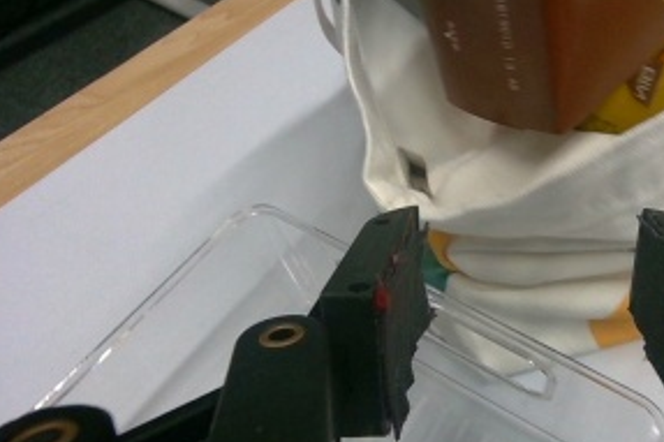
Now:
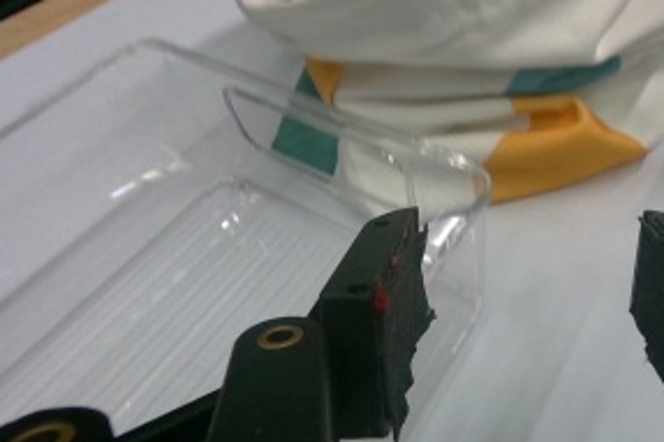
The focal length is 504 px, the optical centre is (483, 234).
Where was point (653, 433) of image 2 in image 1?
out of view
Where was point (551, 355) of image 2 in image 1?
out of view
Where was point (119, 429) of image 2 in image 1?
out of view
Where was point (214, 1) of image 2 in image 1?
[282, 88]
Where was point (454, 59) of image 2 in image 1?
[596, 236]
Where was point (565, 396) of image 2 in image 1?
out of view
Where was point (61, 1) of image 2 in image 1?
[125, 82]
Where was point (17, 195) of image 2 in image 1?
[105, 331]
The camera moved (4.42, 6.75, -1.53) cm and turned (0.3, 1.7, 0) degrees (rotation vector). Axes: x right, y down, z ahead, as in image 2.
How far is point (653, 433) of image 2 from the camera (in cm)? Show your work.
Match in image 1: out of view, so can't triangulate
Depth by eye ≈ 18.3 cm
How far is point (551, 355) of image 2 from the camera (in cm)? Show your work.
Match in image 1: out of view, so can't triangulate
Depth by eye ≈ 20.1 cm
